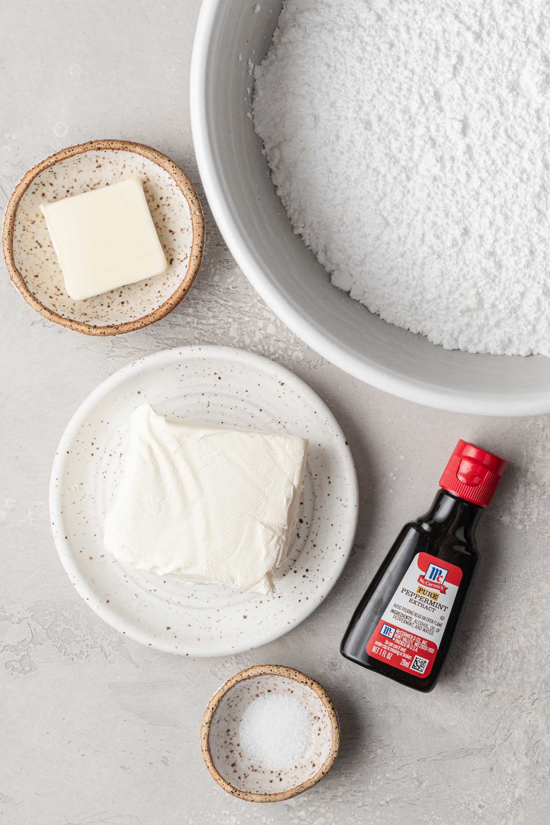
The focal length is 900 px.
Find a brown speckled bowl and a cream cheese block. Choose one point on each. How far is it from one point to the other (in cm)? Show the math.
Brown speckled bowl: pixel (228, 731), depth ≈ 38.4 cm
Cream cheese block: pixel (205, 501), depth ≈ 35.5 cm
Difference across the image ≈ 10.1 cm
Depth difference = 38.4 - 35.5 = 2.9 cm
Total distance = sqrt(difference across the image^2 + depth difference^2) = sqrt(10.1^2 + 2.9^2) = 10.5 cm
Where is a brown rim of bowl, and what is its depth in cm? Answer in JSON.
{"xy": [253, 675], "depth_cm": 36.9}
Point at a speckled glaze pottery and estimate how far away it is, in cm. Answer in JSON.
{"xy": [220, 405], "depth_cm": 37.8}
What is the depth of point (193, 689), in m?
0.391
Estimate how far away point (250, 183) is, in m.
0.303
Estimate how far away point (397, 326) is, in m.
0.315
